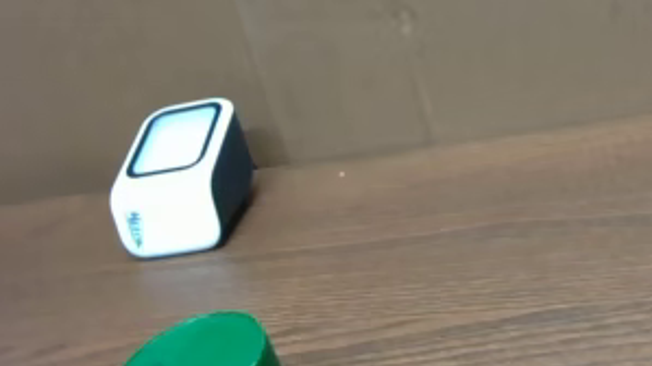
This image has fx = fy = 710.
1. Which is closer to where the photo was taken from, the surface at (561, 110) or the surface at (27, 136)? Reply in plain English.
The nearer one is the surface at (561, 110).
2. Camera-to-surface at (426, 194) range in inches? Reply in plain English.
Somewhere near 22.2 inches.
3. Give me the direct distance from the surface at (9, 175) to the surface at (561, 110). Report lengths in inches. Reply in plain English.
I get 24.5 inches.
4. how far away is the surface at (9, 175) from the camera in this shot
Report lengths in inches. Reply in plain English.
Estimated at 34.0 inches.
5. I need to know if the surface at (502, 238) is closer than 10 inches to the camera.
no
